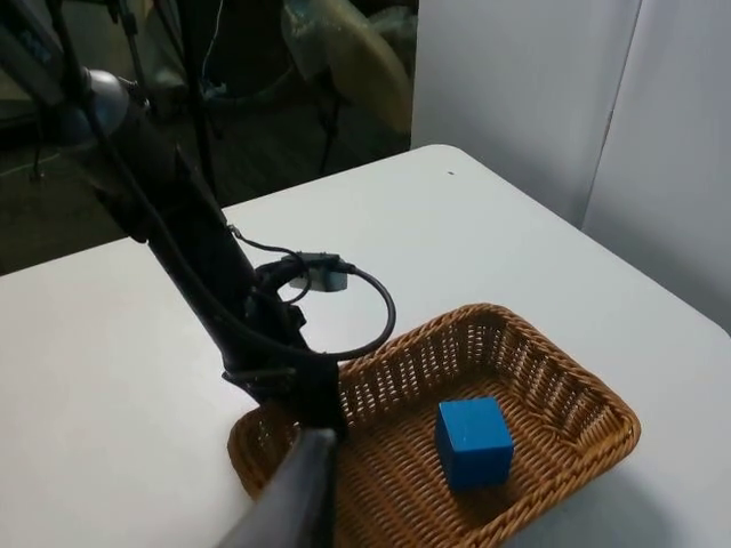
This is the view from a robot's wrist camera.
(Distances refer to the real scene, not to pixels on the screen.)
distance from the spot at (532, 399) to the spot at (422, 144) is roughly 686 mm
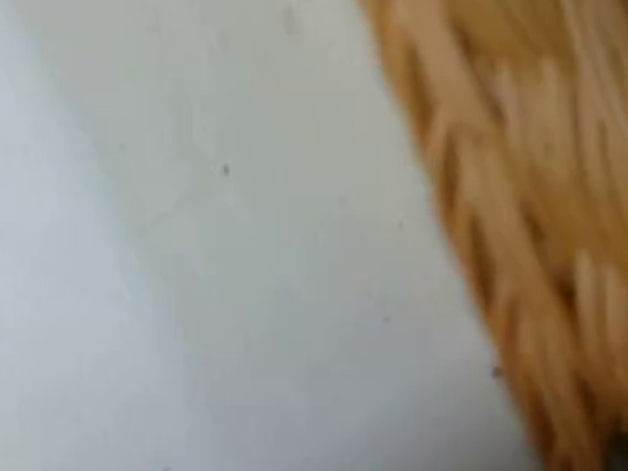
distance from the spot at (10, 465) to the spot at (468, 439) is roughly 57 mm
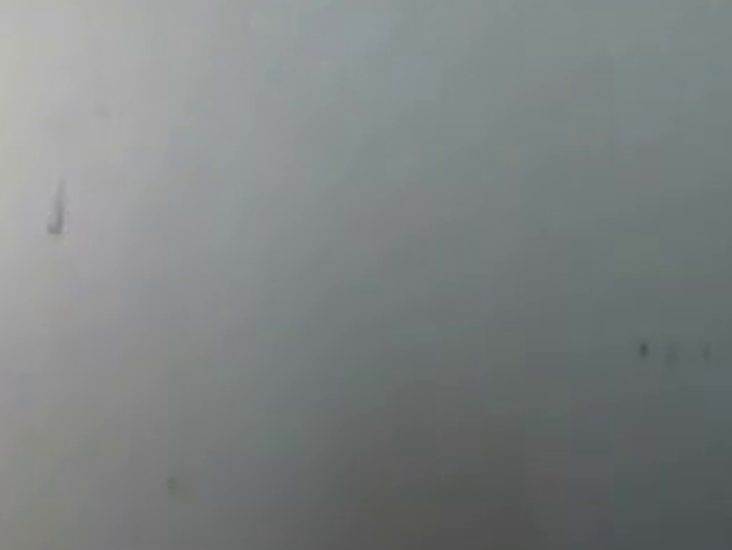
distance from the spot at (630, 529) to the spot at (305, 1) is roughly 77 mm
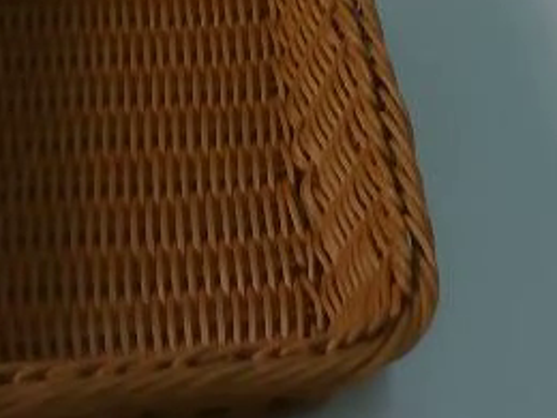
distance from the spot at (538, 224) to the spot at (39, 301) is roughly 192 mm
